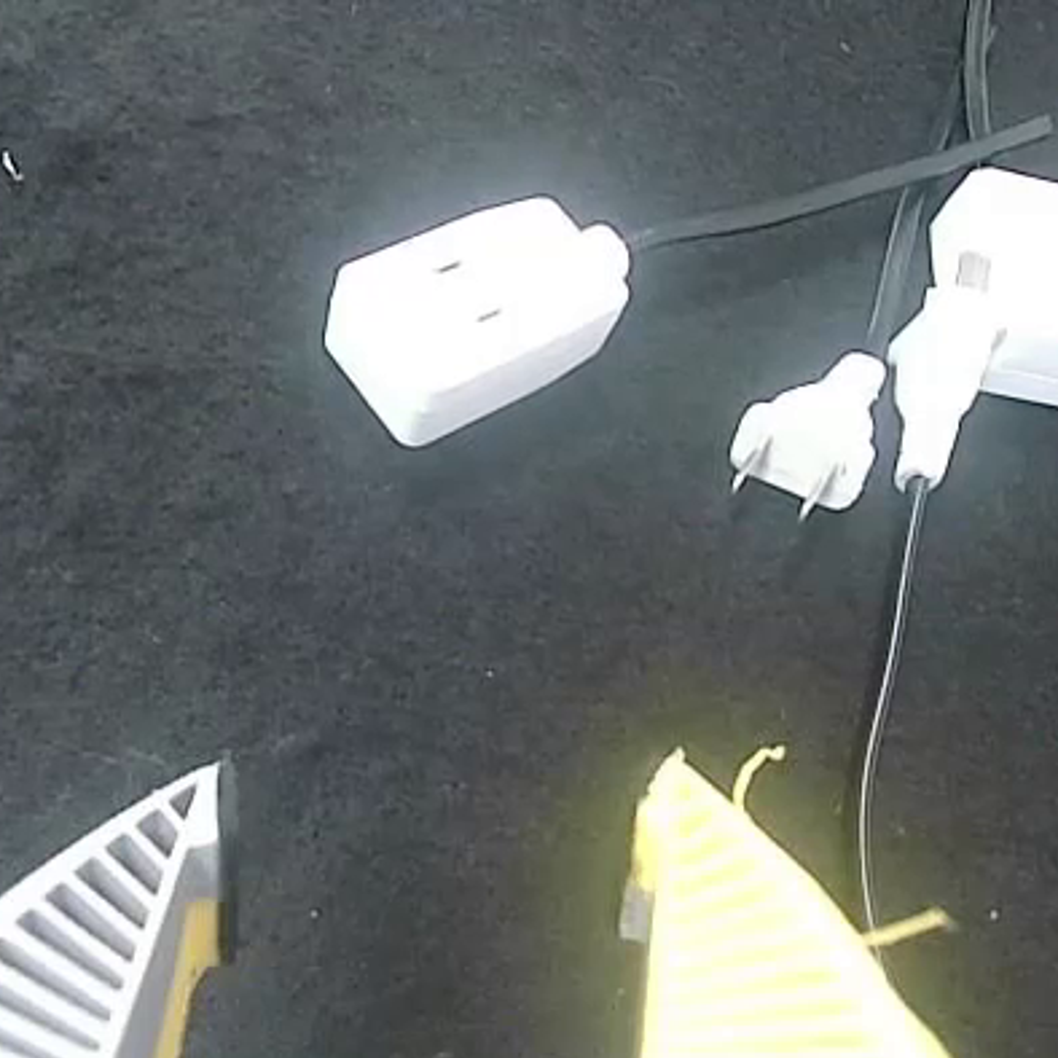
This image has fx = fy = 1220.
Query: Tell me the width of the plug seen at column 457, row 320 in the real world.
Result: Around 1.3 inches, I'd say.
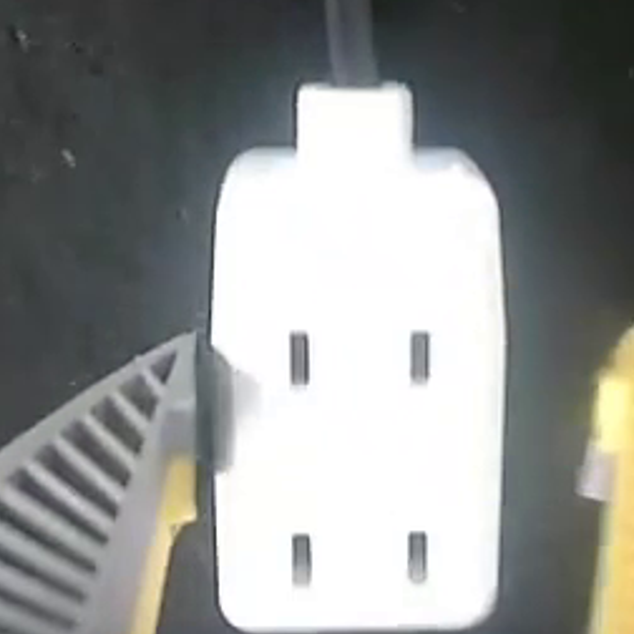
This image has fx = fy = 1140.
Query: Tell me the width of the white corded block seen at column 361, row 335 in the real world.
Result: Around 1.2 inches, I'd say.
